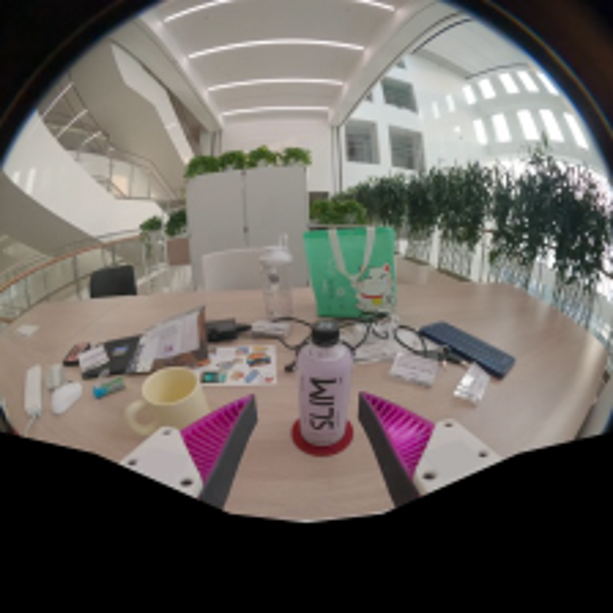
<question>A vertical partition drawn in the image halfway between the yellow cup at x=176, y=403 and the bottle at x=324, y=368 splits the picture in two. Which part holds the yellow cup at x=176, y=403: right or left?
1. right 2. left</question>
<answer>2. left</answer>
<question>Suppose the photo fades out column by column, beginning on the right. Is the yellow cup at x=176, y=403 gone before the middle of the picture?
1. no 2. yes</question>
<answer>1. no</answer>
